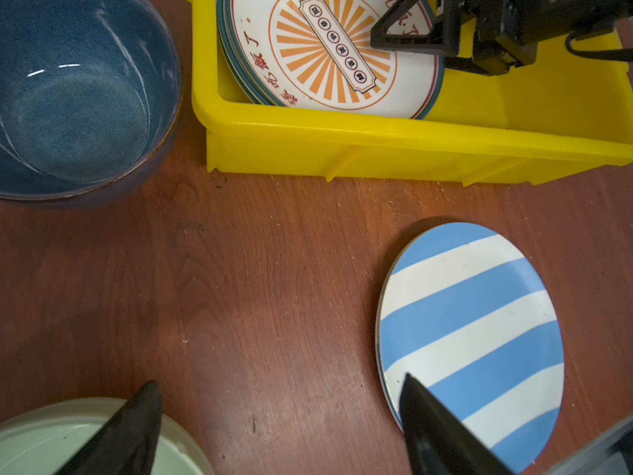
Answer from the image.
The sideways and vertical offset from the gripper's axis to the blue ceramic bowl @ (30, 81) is 172 mm to the left and 82 mm up.
